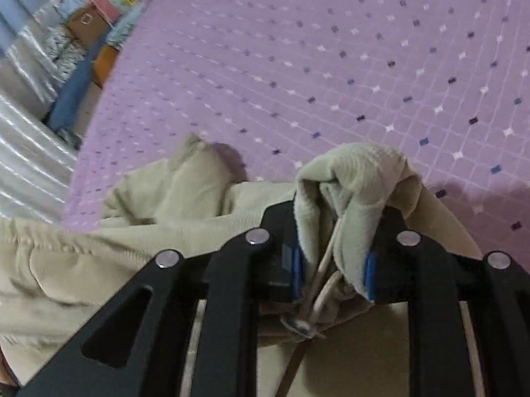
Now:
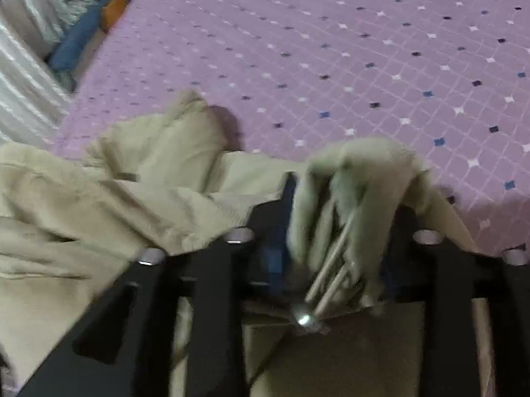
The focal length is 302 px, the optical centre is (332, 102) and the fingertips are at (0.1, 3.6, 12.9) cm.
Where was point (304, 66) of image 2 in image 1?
[291, 92]
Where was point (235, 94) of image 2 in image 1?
[232, 129]
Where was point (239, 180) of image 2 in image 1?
[248, 206]
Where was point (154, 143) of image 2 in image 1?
[167, 186]
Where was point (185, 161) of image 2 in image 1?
[197, 198]
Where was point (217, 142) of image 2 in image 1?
[223, 176]
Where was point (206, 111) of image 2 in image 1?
[208, 149]
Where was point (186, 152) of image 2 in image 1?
[196, 190]
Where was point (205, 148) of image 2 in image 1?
[213, 183]
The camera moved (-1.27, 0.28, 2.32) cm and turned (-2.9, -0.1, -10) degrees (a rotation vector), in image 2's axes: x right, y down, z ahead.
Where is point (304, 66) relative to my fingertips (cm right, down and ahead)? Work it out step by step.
In image 1: (291, 92)
Lens distortion: small
With the camera's turn undone = (291, 92) rotated by (2.9, 0.1, 10) degrees = (295, 70)
Parallax in x = 295 - 304 = -9 px, too small to triangulate
Estimated depth ≈ 35.1 cm
Right of the camera = (x - centre x) * depth / focal length = (304 - 332) * 35.1 / 302 = -3.3 cm
Down from the camera = (y - centre y) * depth / focal length = (66 - 102) * 35.1 / 302 = -4.2 cm
From the fingertips = (right, down, depth) - fingertips = (-3.3, -4.2, 35.1) - (0.1, 3.6, 12.9) = (-3.4, -7.8, 22.2) cm
Would closing now pinch that exact spot? no
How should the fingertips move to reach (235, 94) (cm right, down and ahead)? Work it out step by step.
In image 1: (232, 129)
Lens distortion: small
With the camera's turn undone = (232, 129) rotated by (2.9, 0.1, 10) degrees = (231, 96)
Parallax in x = 231 - 235 = -4 px, too small to triangulate
Estimated depth ≈ 36.1 cm
Right of the camera ≈ -12.0 cm
Down from the camera ≈ -0.9 cm
From the fingertips = (right, down, depth) - fingertips = (-12.0, -0.9, 36.1) - (0.1, 3.6, 12.9) = (-12.1, -4.5, 23.2) cm
Would closing now pinch that exact spot? no
